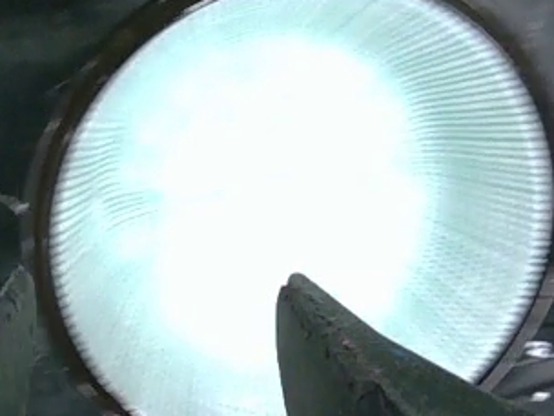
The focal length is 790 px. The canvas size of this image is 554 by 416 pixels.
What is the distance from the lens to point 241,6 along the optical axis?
0.161 meters

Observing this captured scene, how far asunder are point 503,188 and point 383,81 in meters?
0.037

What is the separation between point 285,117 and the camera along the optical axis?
7.55 inches

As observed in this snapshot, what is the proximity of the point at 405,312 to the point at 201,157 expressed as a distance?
0.063m

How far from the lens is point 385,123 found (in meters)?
0.194

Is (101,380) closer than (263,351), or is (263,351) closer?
(101,380)

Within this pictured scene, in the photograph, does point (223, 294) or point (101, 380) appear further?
point (223, 294)

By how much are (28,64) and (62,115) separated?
0.226ft

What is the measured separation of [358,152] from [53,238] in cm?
7.8

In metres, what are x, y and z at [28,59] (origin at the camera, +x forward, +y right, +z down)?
(0.213, -0.070, -0.042)

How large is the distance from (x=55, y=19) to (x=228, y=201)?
0.073 metres

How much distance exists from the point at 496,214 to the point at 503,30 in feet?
0.144

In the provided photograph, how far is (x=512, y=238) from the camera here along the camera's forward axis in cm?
19.1

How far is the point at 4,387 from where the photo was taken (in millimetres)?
115

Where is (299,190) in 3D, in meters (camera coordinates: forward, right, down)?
(0.198, 0.005, -0.004)

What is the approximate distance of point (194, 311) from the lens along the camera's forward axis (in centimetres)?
19.1

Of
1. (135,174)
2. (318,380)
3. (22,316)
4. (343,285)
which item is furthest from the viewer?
(343,285)

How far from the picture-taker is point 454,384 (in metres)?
0.098

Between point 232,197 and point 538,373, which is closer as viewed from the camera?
point 232,197

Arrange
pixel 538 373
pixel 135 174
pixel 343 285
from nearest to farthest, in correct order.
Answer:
1. pixel 135 174
2. pixel 343 285
3. pixel 538 373

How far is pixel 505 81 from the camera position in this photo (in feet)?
0.581

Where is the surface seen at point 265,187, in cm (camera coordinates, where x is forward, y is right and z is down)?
(19.6, -0.4, -0.5)

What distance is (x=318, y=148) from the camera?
19.6 cm
